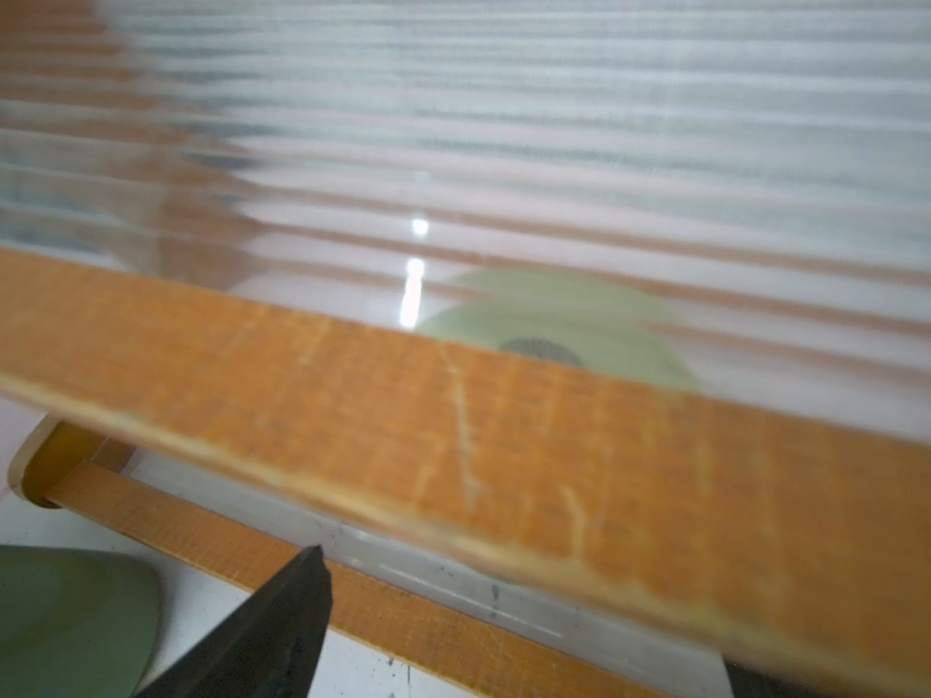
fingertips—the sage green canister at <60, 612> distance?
It measures 18.9 centimeters.
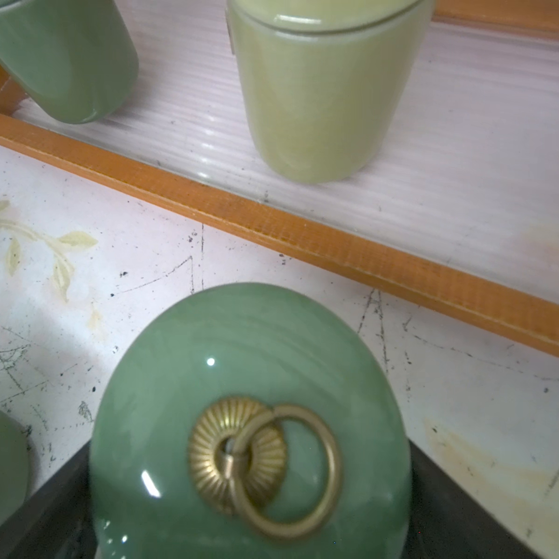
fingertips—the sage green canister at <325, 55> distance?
It measures 12.1 centimeters.
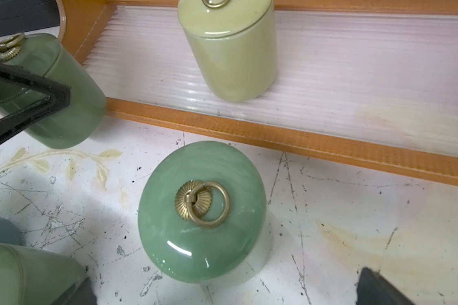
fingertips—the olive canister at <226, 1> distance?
It measures 17.7 centimeters.
